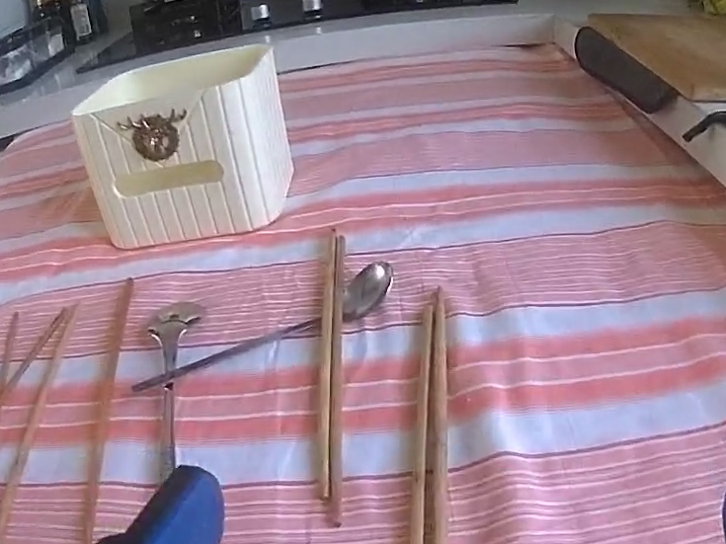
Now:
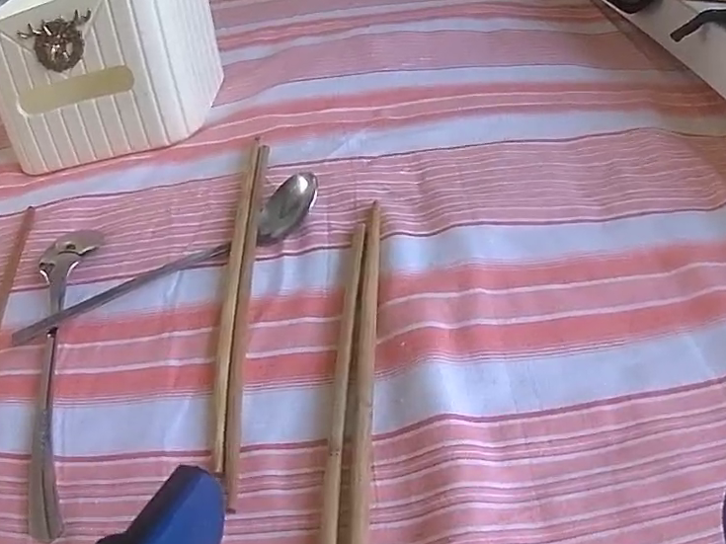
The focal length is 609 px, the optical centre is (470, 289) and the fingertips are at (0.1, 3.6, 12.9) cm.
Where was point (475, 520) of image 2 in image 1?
[529, 527]
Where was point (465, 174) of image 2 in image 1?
[512, 263]
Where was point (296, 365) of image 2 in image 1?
[383, 416]
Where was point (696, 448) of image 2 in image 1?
[697, 476]
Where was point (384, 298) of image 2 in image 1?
[452, 364]
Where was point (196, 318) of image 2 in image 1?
[295, 378]
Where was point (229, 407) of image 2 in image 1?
[331, 447]
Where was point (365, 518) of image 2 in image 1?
[444, 528]
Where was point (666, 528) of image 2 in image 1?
[673, 533]
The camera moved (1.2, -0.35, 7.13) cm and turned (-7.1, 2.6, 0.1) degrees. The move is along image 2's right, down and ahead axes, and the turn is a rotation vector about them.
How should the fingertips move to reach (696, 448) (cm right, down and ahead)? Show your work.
Same point in image 1: (697, 476)
Lens distortion: too large to triangulate
Estimated depth ≈ 20.6 cm
Right of the camera ≈ 8.3 cm
Down from the camera ≈ 5.8 cm
Offset = (right, down, depth) - fingertips = (8.3, 5.8, 20.6) - (0.1, 3.6, 12.9) = (8.2, 2.2, 7.7) cm
Is that point where the fingertips would close? no
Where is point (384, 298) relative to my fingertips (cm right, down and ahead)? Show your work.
Same point in image 1: (452, 364)
Lens distortion: small
Without the rotation = (452, 364) rotated by (7.1, -2.6, -0.1) degrees = (425, 288)
Disparity in x = 425 - 384 = 41 px
Pixels from centre = 425 - 470 = -45 px
Depth = (focal length · move right - pixels from centre · move ahead) / disparity = (609 · 1.2 - (-45) · 7.13) / 41 = (730.8 - (-320.85)) / 41 = 1051.65 / 41 = 25.7 cm
Right of the camera = (x - centre x) · depth / focal length = (384 - 470) · 25.7 / 609 = -3.6 cm
Down from the camera = (y - centre y) · depth / focal length = (298 - 289) · 25.7 / 609 = 0.4 cm
Offset = (right, down, depth) - fingertips = (-3.6, 0.4, 25.7) - (0.1, 3.6, 12.9) = (-3.7, -3.2, 12.8) cm
Is that point where the fingertips would close? no
